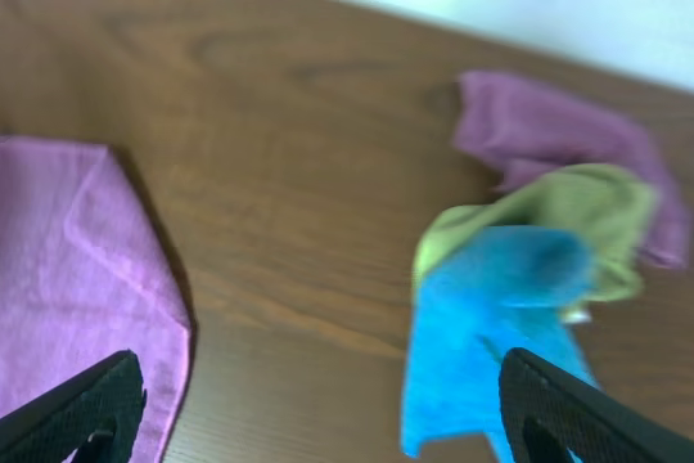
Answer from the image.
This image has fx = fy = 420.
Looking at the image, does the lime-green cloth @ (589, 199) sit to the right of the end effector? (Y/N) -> Y
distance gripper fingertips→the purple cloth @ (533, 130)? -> 36.2 centimetres.
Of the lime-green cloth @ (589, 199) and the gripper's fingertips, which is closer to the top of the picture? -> The lime-green cloth @ (589, 199) is nearer the top of the picture than the gripper's fingertips.
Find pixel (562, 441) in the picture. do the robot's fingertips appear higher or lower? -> In the picture, the robot's fingertips appear higher than pixel (562, 441).
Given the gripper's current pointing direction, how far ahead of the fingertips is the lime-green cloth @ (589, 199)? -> 23.7 centimetres ahead.
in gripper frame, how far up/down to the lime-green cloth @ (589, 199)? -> Move 4.3 centimetres down.
